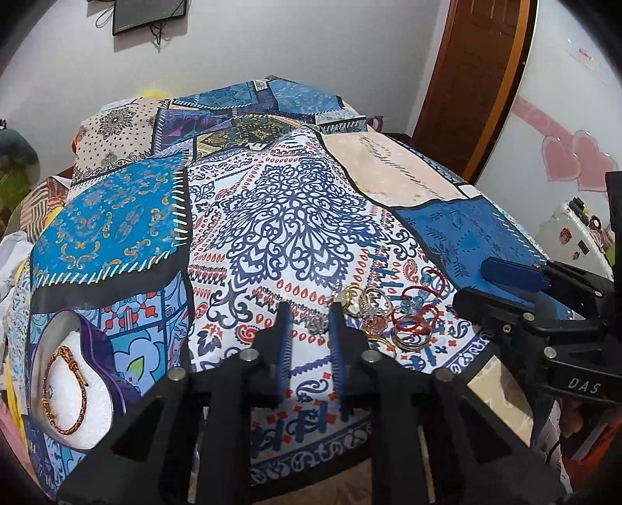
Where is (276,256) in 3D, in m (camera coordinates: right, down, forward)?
(-0.020, 0.003, 0.139)

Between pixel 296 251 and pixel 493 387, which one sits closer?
pixel 493 387

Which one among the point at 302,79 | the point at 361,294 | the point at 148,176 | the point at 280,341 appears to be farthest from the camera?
the point at 302,79

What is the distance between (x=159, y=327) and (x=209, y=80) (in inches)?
56.15

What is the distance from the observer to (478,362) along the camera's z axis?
0.091m

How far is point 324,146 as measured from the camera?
0.259 meters

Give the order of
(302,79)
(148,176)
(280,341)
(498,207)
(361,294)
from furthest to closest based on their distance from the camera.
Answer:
(302,79) → (498,207) → (148,176) → (361,294) → (280,341)

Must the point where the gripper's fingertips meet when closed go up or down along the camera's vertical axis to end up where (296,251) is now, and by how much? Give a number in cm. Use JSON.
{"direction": "up", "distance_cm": 3.4}

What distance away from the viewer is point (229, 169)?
9.72 inches

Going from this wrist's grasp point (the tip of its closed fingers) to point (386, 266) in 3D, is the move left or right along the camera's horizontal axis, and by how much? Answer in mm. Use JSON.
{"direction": "right", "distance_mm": 49}

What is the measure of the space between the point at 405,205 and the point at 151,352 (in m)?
0.240

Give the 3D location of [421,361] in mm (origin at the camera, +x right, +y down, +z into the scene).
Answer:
(56, 56, 103)

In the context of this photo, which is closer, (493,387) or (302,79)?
(493,387)

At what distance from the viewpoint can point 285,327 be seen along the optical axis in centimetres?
9.9

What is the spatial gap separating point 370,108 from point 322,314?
1.992m

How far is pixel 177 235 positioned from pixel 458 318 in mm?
231

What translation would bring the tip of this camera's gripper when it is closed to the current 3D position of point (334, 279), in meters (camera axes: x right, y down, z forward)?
(0.013, -0.018, 0.006)

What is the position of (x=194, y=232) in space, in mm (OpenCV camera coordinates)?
(-104, -16, 195)

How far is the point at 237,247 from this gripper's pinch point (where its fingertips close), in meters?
0.059

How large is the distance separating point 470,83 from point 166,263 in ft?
6.715

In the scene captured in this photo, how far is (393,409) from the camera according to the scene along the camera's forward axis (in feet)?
0.173

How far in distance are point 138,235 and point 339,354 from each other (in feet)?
0.696

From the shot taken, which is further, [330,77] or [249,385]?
[330,77]

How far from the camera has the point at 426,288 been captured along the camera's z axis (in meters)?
0.140

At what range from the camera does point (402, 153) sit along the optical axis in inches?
12.93

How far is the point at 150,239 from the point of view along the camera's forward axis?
188 millimetres

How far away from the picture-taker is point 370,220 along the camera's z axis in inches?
6.83
